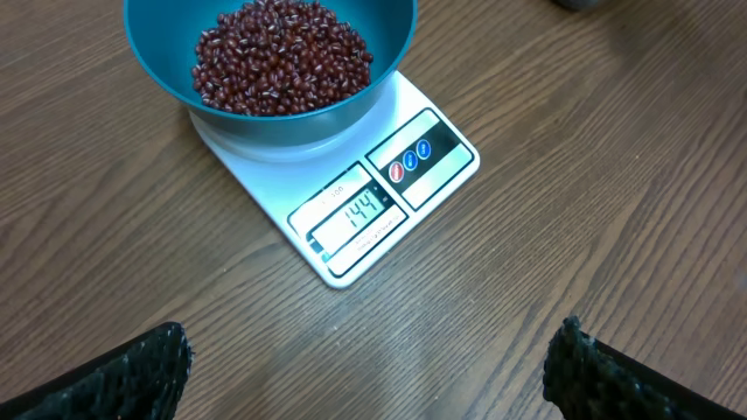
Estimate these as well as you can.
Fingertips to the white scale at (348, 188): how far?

18.4 cm

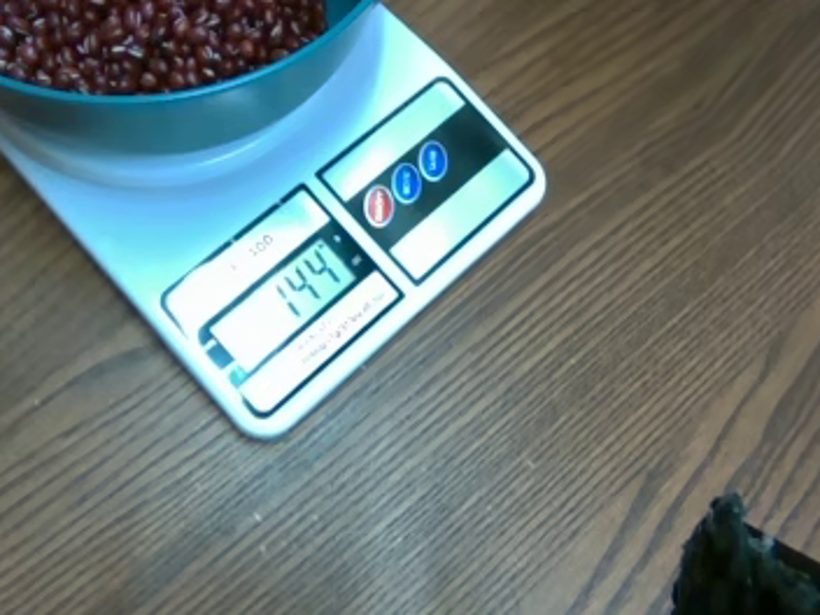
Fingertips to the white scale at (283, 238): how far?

18.4 cm

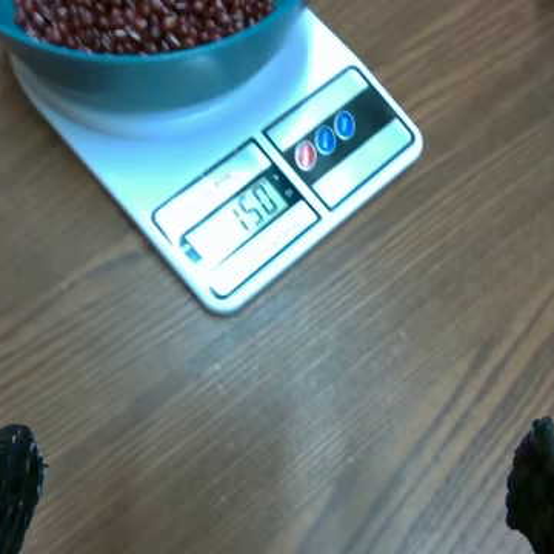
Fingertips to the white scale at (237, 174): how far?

18.3 cm

